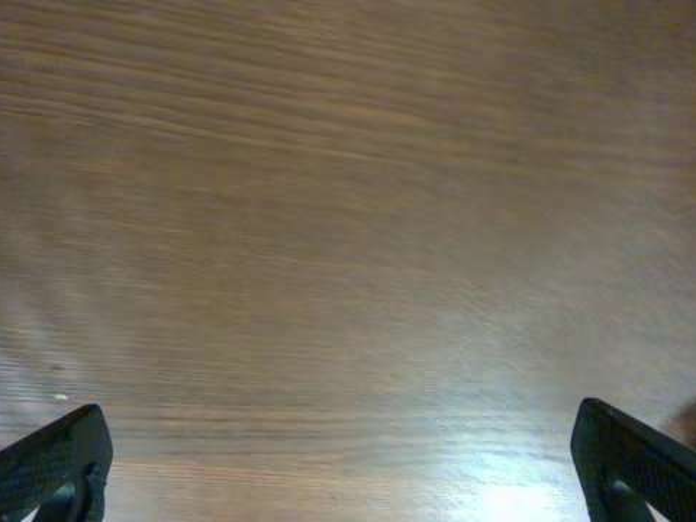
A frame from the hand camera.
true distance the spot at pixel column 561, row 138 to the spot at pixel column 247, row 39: 0.157m
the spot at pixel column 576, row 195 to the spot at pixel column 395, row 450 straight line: 0.170m
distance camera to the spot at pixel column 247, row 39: 0.209m
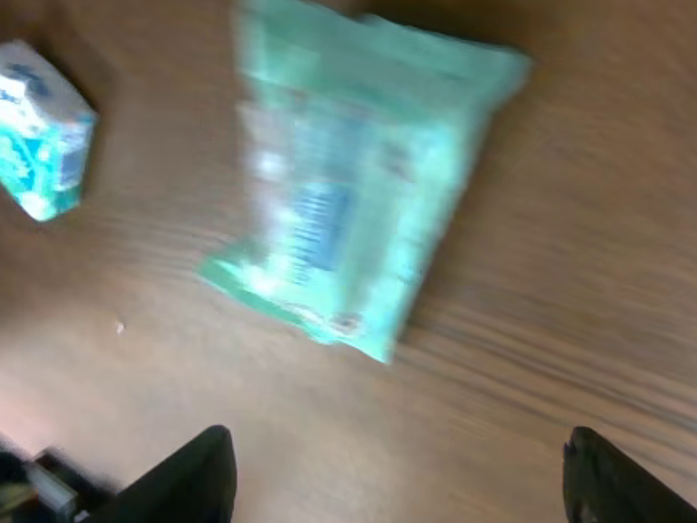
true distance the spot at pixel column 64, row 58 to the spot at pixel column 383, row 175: 0.204m
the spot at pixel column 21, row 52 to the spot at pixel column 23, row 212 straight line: 0.140m
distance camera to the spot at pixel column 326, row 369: 0.252m
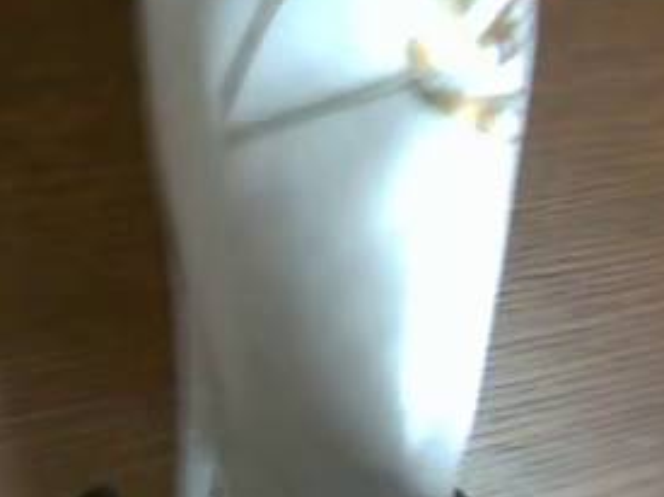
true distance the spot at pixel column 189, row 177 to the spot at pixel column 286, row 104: 0.016m
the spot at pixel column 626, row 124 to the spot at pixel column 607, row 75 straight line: 0.011m
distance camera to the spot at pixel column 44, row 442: 0.111m
